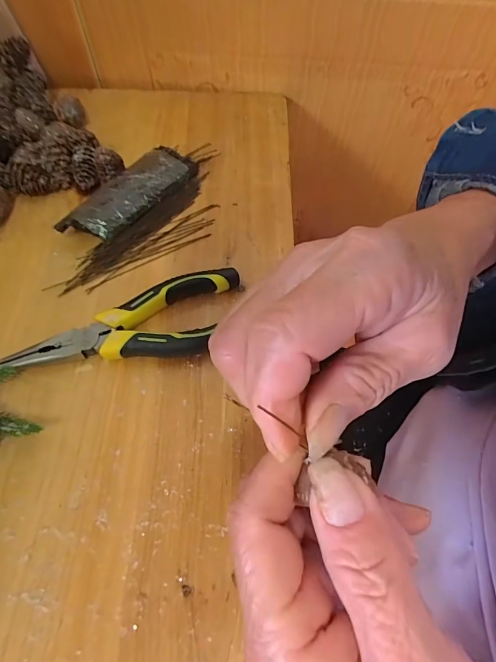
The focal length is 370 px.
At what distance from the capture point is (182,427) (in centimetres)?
21.5

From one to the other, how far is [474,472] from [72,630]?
10.13 inches

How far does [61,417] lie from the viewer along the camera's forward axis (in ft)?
0.702

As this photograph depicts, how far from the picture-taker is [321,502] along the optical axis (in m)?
0.115

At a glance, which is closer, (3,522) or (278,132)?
(3,522)

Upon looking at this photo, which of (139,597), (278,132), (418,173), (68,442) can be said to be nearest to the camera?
(139,597)

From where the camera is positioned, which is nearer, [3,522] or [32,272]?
[3,522]

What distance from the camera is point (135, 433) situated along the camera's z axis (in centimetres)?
21.2

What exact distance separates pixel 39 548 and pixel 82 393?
8.0 cm

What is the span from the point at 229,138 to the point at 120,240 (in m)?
0.154

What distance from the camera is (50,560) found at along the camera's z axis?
180mm

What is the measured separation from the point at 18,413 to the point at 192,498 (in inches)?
4.47

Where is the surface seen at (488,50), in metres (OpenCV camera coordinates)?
(0.221, -0.257, 0.338)

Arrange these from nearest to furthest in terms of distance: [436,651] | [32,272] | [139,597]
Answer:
[436,651] → [139,597] → [32,272]

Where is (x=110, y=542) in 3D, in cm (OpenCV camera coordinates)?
(-6.9, 10.6, 18.5)

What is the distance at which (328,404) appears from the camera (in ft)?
0.398

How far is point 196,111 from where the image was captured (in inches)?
14.51

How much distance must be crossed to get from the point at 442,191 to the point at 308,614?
236 mm

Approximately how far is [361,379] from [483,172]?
0.164 m

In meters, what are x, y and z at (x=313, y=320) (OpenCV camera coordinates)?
(0.019, -0.003, 0.107)

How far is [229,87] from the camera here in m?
0.381

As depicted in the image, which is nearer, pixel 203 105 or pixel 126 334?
pixel 126 334

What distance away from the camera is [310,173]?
0.464 metres
